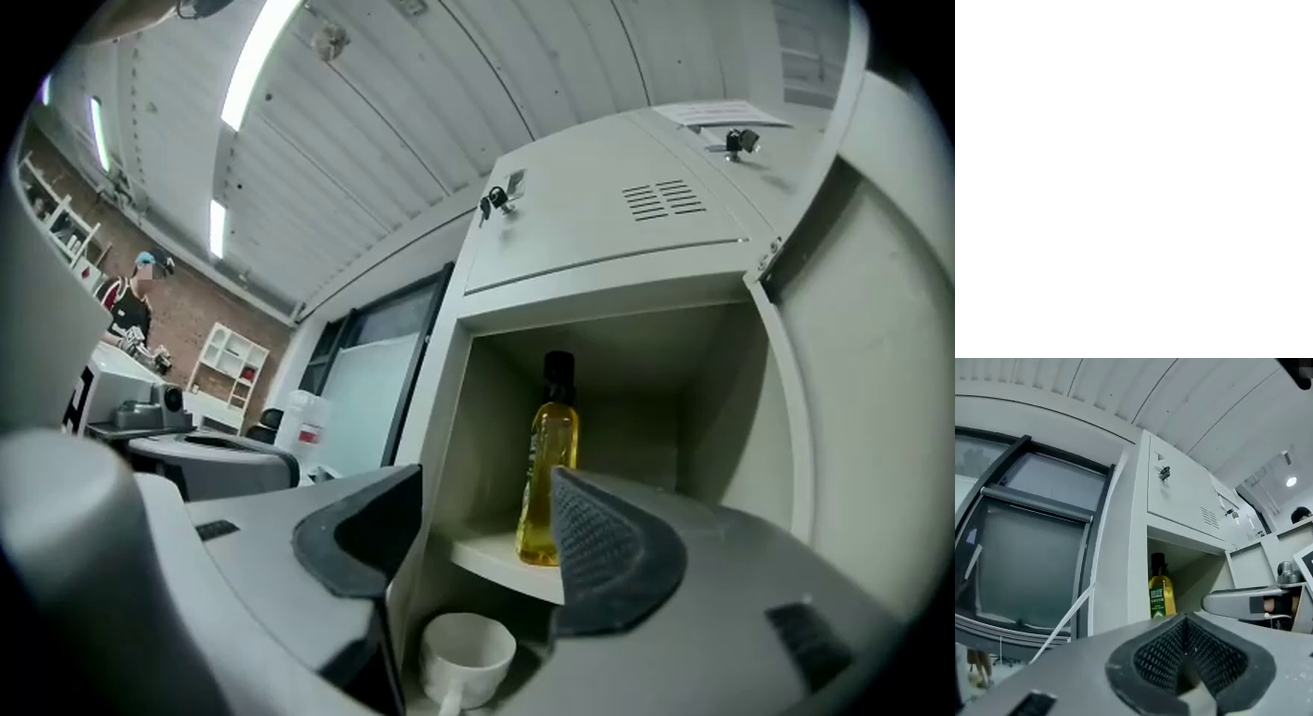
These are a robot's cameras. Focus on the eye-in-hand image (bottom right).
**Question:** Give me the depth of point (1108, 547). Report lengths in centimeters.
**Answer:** Roughly 40.2cm from the viewpoint.

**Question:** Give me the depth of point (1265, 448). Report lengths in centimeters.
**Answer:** Roughly 100.7cm from the viewpoint.

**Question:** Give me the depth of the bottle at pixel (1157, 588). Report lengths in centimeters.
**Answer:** Roughly 28.9cm from the viewpoint.

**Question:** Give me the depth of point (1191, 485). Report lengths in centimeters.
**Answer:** Roughly 41.6cm from the viewpoint.

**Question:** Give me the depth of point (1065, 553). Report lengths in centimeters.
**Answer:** Roughly 93.7cm from the viewpoint.

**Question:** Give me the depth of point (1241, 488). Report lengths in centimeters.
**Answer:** Roughly 362.2cm from the viewpoint.

